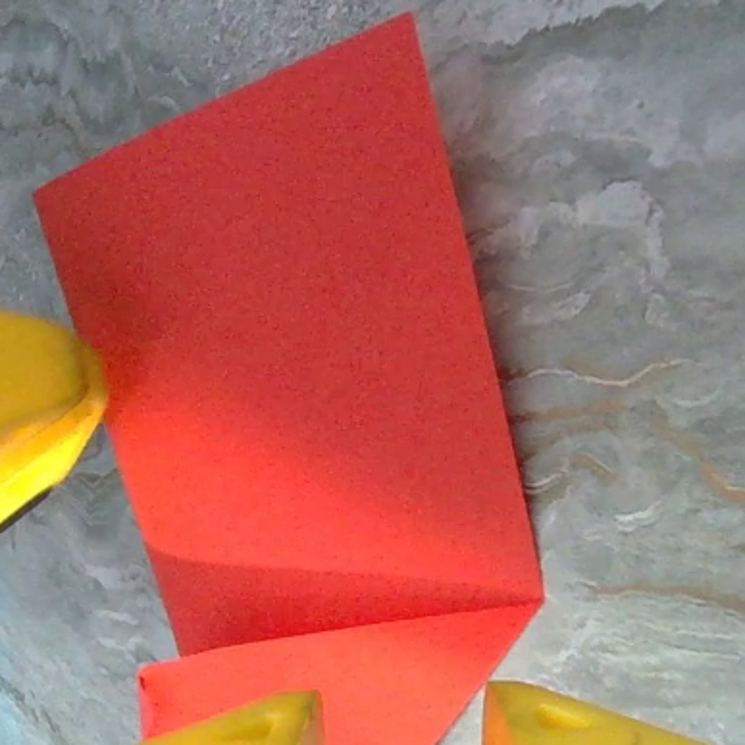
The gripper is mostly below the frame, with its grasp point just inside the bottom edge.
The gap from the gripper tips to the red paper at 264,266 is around 0.088 meters.
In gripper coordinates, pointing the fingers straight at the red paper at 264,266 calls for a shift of 0.026 meters left and 0.041 meters up.
